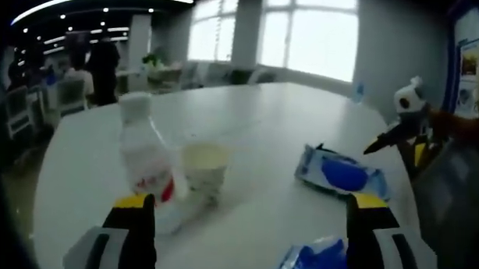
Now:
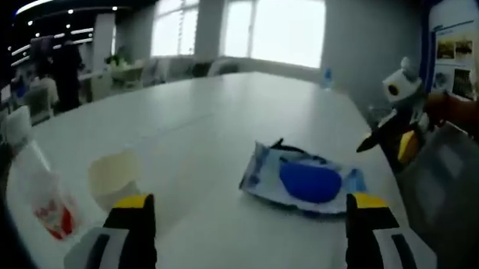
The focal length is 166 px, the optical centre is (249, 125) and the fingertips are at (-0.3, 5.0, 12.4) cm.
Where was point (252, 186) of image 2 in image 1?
[304, 174]
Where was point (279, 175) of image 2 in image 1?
[321, 168]
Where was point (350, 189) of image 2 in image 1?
[373, 183]
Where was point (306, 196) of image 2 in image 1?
[341, 185]
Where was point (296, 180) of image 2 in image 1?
[333, 173]
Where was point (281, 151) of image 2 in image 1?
[323, 152]
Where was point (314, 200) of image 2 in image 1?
[347, 189]
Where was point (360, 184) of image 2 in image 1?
[380, 180]
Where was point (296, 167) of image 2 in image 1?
[333, 164]
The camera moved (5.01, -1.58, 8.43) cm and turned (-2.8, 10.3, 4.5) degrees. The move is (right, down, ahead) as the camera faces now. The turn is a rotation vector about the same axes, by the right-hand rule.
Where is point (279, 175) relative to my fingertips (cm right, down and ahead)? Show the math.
Same point in image 1: (321, 168)
Lens distortion: too large to triangulate
Depth by eye: about 25.6 cm
Right of the camera: about 4.9 cm
Down from the camera: about 7.9 cm
From the fingertips = (right, down, depth) - fingertips = (4.9, 7.9, 25.6) - (-0.3, 5.0, 12.4) = (5.2, 2.9, 13.2) cm
If I closed now, would that point be between the fingertips? no
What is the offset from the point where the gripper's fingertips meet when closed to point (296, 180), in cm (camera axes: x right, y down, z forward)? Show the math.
Same point in image 1: (333, 173)
Lens distortion: too large to triangulate
Depth by eye: about 24.5 cm
Right of the camera: about 7.4 cm
Down from the camera: about 8.6 cm
From the fingertips = (right, down, depth) - fingertips = (7.4, 8.6, 24.5) - (-0.3, 5.0, 12.4) = (7.7, 3.6, 12.1) cm
If I closed now, would that point be between the fingertips? no
